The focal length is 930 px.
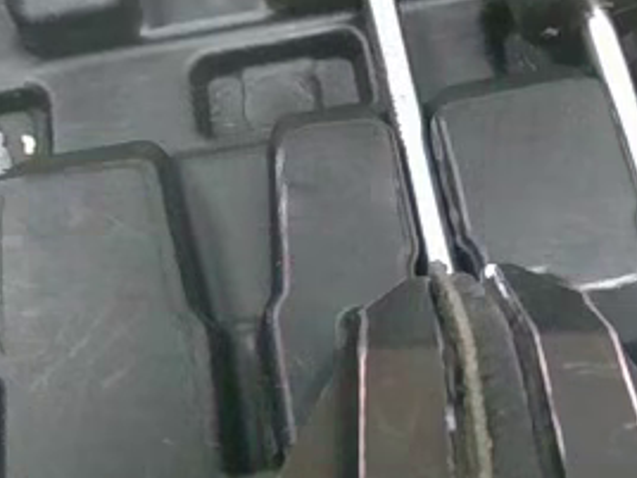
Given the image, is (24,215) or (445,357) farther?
(24,215)

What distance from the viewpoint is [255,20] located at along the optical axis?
12.5cm

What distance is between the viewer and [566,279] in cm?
9.1

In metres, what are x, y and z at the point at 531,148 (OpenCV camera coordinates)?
(0.023, -0.010, 0.101)

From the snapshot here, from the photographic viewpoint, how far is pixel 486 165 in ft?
0.329

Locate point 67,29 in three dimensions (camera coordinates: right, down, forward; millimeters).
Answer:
(-32, -27, 123)

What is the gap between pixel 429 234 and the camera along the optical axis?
9.6 centimetres

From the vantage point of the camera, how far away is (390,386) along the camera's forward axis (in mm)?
78

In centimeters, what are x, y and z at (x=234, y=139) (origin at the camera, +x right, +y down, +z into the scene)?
(-1.0, -1.2, 11.3)

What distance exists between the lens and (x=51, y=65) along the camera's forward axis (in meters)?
0.125

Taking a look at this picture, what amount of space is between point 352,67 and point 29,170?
0.041 meters

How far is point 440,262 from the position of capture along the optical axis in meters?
0.093

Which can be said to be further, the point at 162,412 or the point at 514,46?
the point at 514,46

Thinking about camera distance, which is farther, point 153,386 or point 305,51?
point 305,51

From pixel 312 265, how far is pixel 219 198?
0.015m

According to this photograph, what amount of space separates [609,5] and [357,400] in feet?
0.191

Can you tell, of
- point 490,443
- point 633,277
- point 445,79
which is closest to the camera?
point 490,443

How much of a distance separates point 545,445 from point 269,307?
38mm

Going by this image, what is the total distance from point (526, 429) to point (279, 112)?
0.060m

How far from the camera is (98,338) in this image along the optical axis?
0.103 meters

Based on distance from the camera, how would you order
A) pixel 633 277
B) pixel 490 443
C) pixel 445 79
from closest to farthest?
pixel 490 443
pixel 633 277
pixel 445 79

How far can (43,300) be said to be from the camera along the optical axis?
0.341 ft

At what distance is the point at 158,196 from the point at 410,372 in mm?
42
